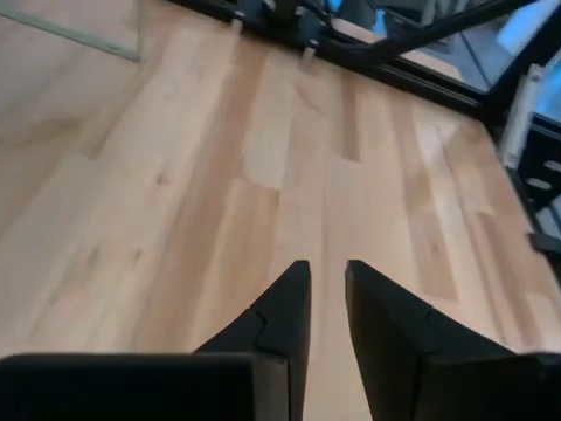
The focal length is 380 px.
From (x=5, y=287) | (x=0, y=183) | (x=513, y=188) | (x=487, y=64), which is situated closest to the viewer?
(x=5, y=287)

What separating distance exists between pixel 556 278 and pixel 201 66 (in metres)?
0.477

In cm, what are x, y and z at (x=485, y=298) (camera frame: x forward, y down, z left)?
(35.3, 8.5, -19.7)

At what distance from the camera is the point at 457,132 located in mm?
560

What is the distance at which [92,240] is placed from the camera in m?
0.271

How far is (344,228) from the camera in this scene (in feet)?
1.166

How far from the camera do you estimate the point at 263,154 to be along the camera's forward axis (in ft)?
1.271

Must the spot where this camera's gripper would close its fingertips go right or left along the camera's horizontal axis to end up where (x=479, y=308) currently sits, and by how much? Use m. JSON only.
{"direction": "right", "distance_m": 0.172}

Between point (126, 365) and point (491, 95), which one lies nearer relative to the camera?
point (126, 365)

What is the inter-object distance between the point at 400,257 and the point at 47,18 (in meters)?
0.453

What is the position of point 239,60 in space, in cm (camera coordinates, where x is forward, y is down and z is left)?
(49.2, -19.4, 5.3)

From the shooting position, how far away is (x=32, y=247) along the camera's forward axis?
255 millimetres

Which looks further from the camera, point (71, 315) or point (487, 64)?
point (487, 64)

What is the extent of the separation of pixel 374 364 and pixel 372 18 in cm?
226.1

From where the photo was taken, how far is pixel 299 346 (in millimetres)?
66

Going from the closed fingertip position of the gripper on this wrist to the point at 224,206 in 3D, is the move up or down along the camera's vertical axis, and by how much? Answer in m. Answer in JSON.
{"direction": "up", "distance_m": 0.024}

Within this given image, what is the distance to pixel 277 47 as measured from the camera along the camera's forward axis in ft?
1.804

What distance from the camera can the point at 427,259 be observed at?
14.32 inches

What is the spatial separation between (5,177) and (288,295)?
0.946 feet

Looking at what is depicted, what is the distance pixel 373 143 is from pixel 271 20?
9.42 inches

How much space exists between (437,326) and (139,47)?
0.459 metres

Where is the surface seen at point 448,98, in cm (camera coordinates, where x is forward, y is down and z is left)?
(59.8, -18.0, -27.1)

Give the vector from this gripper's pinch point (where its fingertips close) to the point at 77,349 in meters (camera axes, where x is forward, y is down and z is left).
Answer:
(0.115, 0.061, 0.133)

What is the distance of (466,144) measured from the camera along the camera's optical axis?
0.544 m

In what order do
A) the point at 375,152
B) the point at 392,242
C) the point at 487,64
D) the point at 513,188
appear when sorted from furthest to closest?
the point at 487,64
the point at 513,188
the point at 375,152
the point at 392,242

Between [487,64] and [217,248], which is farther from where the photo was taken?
[487,64]

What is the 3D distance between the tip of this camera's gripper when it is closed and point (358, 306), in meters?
0.019
